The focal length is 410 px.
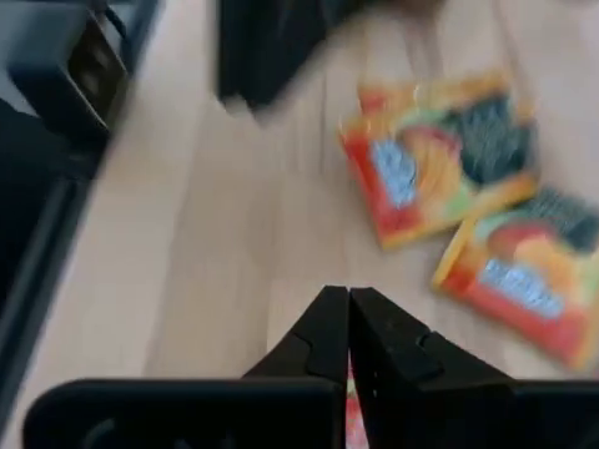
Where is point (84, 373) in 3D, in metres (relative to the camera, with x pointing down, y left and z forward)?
(0.058, 0.083, 0.157)

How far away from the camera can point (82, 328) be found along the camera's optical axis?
16.6 centimetres

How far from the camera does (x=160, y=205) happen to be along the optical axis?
196mm

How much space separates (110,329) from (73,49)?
0.409ft

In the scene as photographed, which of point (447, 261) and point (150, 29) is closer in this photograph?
point (447, 261)

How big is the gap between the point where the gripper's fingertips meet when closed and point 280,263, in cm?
7.3

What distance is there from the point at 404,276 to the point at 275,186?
0.247 feet

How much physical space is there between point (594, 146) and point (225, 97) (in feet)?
0.656

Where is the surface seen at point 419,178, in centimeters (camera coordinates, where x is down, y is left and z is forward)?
(-2.1, -5.6, 18.7)

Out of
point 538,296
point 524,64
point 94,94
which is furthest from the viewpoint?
point 524,64

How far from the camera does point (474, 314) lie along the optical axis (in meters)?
0.164

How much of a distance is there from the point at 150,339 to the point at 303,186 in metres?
0.097

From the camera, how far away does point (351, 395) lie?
0.146 metres

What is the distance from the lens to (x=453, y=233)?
0.607 ft

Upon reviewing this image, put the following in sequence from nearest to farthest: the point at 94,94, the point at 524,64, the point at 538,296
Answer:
1. the point at 538,296
2. the point at 94,94
3. the point at 524,64

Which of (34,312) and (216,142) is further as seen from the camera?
(216,142)

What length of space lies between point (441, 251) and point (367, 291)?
0.094 metres

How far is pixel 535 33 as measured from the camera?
26.0 centimetres

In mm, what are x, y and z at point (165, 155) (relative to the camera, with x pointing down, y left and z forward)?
(-36, 70, 212)

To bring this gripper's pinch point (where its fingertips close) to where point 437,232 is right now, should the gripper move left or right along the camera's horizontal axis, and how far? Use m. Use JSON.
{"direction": "right", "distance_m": 0.051}

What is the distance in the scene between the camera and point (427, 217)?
0.184m

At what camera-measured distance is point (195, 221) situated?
0.628 ft

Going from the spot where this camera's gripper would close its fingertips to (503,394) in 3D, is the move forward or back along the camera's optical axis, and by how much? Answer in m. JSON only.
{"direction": "back", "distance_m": 0.072}

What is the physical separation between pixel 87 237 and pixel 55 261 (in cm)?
1.7

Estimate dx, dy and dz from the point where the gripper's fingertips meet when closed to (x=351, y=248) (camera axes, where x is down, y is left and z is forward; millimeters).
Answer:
(-8, -10, 73)

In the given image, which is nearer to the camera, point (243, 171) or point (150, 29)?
point (243, 171)

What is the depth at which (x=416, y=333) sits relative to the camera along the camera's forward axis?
0.074 metres
